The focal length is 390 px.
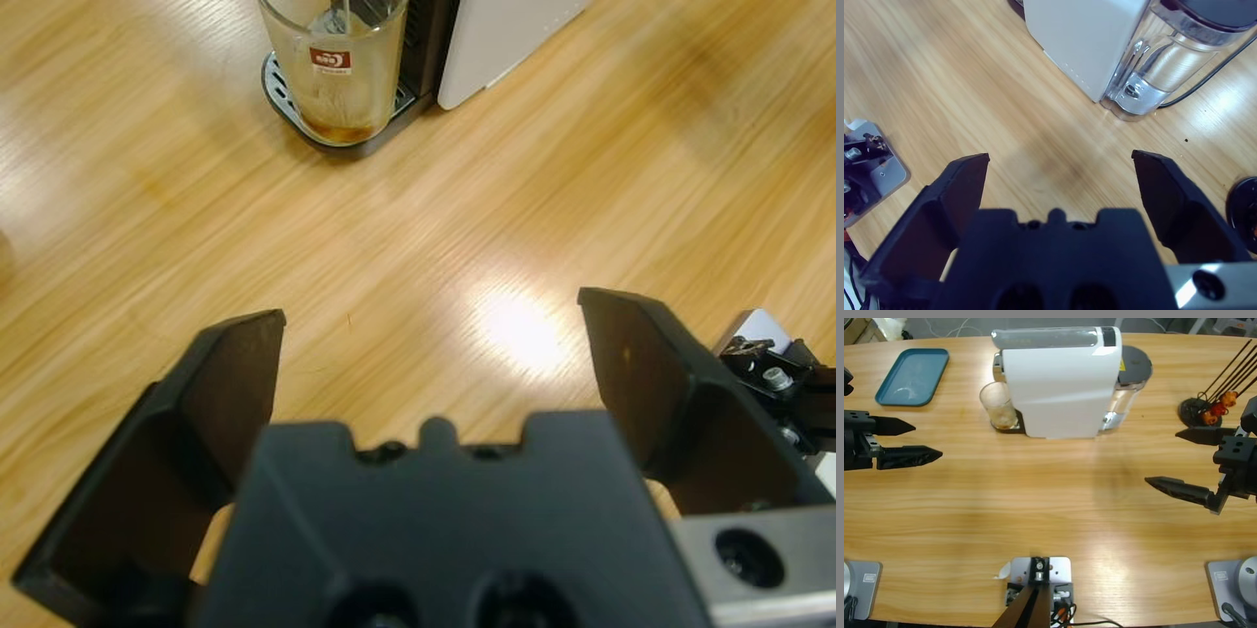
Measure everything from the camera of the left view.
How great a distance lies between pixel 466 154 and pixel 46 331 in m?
0.30

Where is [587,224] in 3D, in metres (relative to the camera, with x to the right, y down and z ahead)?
(0.123, -0.088, 0.297)

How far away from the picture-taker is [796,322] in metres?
0.32

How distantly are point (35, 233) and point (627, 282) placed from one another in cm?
40.5

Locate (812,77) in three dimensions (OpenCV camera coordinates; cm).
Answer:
(37.3, -25.3, 35.4)

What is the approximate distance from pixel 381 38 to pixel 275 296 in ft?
0.51

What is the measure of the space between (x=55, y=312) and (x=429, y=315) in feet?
0.76

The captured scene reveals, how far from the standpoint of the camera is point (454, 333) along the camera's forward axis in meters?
0.27

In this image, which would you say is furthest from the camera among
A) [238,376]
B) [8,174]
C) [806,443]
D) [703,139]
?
[703,139]

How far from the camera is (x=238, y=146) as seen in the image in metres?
0.26

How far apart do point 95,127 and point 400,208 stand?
206mm

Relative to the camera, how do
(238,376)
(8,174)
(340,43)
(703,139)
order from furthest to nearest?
(703,139)
(8,174)
(340,43)
(238,376)

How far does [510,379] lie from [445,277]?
85mm

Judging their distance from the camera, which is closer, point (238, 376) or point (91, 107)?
point (238, 376)

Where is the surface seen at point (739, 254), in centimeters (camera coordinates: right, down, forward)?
(25.8, -7.0, 31.6)

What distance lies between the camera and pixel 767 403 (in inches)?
10.80

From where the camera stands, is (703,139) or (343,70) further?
(703,139)

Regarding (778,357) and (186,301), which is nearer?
(186,301)

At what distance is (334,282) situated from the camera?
263mm

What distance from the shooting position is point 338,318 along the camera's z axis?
0.26 metres

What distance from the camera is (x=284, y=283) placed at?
258mm

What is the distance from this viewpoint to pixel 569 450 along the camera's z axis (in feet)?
0.17

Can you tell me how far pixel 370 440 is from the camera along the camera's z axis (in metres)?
0.26
